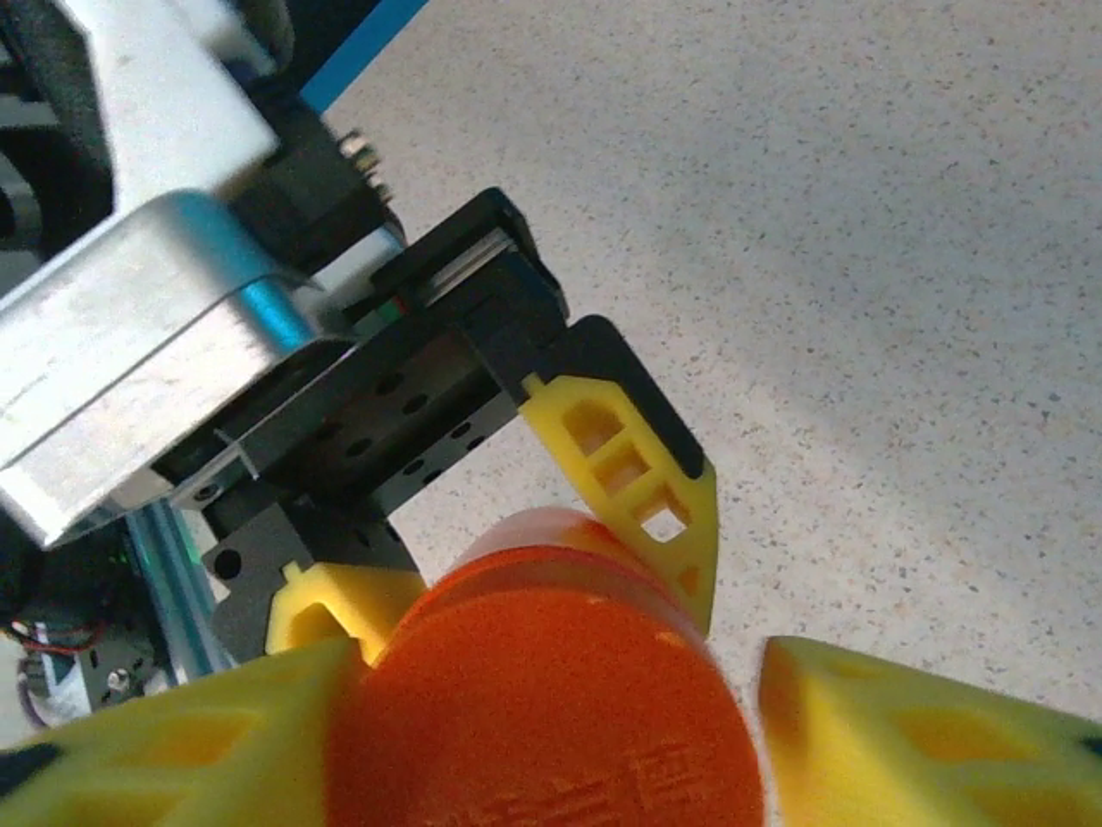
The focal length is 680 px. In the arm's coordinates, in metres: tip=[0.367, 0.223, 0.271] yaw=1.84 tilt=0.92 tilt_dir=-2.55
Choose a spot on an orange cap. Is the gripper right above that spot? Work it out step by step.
Orange cap: at (551, 707)
Going straight down, the gripper lands at: (563, 670)
Gap right in the picture ≈ 0.007 m
Gap up in the picture ≈ -0.005 m
Picture right, in the arm's axes = (cos(yaw), sin(yaw)) = (cos(1.84), sin(1.84)) = (-0.266, 0.964)
Picture up, in the arm's axes = (-sin(yaw), cos(yaw)) = (-0.964, -0.266)
Move = gap right × picture right + gap up × picture up = 0.007 × (-0.266, 0.964) + (-0.005) × (-0.964, -0.266) = (0.003, 0.008) m
New position = tip + move = (0.367, 0.223) + (0.003, 0.008) = (0.370, 0.231) m
Length of the move = √(0.003² + 0.008²) = 0.009 m
Lined up (within 0.02 m)? 0.009 < 0.02, so yes
